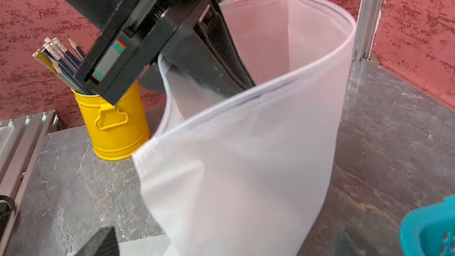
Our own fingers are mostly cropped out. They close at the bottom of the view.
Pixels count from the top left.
How far apart sideways are the gripper tips and the cup at (x=116, y=125), and in what direction?
Answer:
161 mm to the left
What's the approach-axis offset to the cup at (x=116, y=125) from the fingertips?
Answer:
About 268 mm
